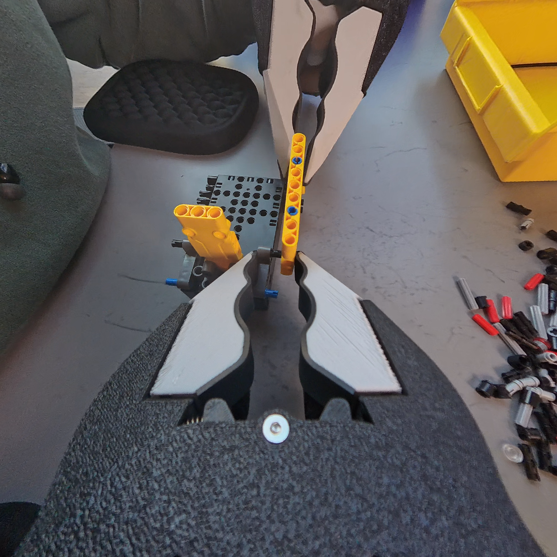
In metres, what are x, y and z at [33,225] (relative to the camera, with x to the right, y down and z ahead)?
(-0.169, -0.037, 0.162)

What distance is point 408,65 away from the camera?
0.288 metres

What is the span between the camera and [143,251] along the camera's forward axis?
0.640 feet

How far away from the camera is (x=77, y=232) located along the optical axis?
186mm

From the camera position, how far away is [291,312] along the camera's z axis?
0.557ft

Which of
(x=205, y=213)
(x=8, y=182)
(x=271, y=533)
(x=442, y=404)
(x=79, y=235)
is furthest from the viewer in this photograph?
(x=79, y=235)

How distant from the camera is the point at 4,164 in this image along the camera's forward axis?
0.147 metres

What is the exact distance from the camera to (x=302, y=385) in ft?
0.265

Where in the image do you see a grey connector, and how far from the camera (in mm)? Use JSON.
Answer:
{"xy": [262, 256], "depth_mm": 146}

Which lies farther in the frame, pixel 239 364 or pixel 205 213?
pixel 205 213

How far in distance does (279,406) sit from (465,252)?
0.596ft

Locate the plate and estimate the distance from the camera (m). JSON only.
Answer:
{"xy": [250, 205], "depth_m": 0.179}

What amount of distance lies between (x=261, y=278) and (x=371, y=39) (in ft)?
0.528

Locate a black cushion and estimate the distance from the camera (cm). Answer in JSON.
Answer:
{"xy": [171, 105], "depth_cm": 24.2}

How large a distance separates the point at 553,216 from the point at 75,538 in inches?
12.54

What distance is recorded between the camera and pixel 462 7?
0.238 meters

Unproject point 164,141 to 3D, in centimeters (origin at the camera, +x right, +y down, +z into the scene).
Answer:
(-11.3, -13.7, 23.3)

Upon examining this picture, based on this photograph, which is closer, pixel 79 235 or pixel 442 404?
pixel 442 404

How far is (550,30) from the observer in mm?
253

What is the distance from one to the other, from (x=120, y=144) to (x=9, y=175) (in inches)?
5.09

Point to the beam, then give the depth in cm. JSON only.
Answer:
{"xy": [294, 195], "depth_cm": 12.4}
